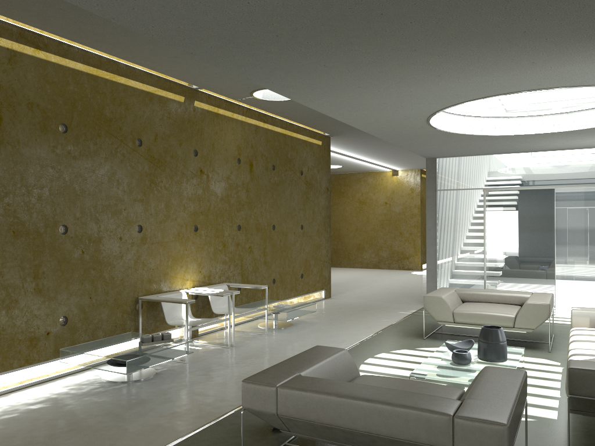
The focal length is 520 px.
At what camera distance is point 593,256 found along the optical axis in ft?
26.6

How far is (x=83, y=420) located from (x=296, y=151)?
6266 millimetres

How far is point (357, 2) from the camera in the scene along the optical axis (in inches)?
111

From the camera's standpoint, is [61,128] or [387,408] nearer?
[387,408]

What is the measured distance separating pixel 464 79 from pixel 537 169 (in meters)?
4.96

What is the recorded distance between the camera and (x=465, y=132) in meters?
6.82

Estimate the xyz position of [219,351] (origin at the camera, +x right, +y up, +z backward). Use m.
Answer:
(-0.92, -1.52, -6.07)

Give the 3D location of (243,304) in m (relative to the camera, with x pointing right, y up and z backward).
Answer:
(-0.82, -1.23, -7.80)

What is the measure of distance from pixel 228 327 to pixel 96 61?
3.33m

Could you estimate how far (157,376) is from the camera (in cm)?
509

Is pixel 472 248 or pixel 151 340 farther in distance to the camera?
pixel 472 248

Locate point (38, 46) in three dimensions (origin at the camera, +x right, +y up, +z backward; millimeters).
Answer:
(-2438, 1666, -4852)

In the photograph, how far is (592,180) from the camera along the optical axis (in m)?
8.15

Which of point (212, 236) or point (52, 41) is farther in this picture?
point (212, 236)

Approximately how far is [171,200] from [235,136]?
5.57 ft

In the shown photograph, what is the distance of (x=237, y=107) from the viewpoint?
25.3ft

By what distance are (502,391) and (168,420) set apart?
2.46 meters

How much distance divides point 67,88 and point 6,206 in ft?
4.40

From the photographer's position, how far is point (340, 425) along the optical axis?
8.97ft

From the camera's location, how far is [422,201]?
16900 mm

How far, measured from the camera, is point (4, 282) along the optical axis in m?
4.55

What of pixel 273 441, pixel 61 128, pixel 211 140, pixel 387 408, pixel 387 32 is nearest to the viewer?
pixel 387 408

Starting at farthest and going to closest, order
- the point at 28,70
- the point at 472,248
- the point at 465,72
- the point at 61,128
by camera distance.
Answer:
1. the point at 472,248
2. the point at 61,128
3. the point at 28,70
4. the point at 465,72
